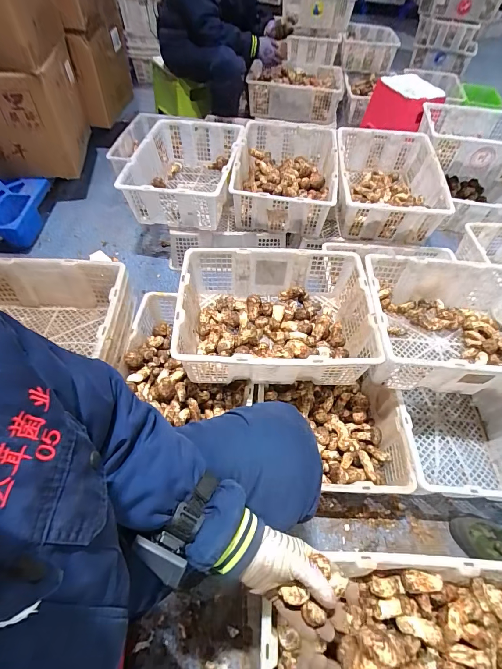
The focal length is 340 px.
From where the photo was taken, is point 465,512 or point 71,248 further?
point 71,248

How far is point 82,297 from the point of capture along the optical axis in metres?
1.01

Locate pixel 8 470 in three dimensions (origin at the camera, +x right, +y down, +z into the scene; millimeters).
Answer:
(-153, 86, 213)

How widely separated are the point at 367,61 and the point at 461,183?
3.879 feet

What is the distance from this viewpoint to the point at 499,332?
3.101 ft

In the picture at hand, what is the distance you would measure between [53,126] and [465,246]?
5.555 ft

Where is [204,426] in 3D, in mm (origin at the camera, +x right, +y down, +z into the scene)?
(-69, 139, 507)

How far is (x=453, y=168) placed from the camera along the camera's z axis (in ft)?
4.89

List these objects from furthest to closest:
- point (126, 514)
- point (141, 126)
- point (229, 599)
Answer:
point (141, 126) → point (229, 599) → point (126, 514)

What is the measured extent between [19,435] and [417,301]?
41.49 inches

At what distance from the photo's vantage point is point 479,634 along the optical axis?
52.2cm

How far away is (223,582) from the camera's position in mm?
762

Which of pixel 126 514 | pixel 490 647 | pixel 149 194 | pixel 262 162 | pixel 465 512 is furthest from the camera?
pixel 262 162

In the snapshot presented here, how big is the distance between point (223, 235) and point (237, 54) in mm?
1081

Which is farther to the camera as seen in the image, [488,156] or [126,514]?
[488,156]

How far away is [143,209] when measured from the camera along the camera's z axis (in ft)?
3.94

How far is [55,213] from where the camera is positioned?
150.6 cm

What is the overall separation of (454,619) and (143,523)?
0.49m

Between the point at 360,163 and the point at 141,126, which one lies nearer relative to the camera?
the point at 360,163

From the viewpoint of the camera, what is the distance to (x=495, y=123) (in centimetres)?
156.0

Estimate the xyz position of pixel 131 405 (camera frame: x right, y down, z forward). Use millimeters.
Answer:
(-143, 85, 405)

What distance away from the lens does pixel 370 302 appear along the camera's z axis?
83.1 centimetres

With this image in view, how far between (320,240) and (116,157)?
97.4 centimetres
